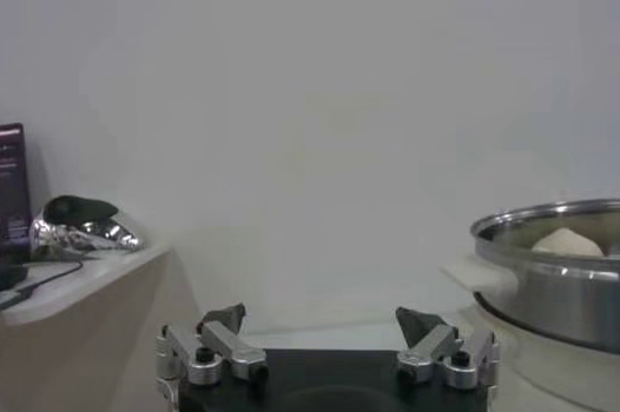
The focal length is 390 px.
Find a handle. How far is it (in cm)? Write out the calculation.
Position in the image: (479, 276)
Opposite edges: (451, 264), (515, 291)
Size in the image = sqrt((515 - 451)^2 + (291 - 264)^2) = 69 px
Real size ≈ 6.7 cm
Distance = focal length * real size / size in the image = 390 * 6.7 / 69 = 37.9 cm
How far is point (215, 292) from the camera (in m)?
0.760
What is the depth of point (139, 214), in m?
0.749
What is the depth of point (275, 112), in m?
0.701
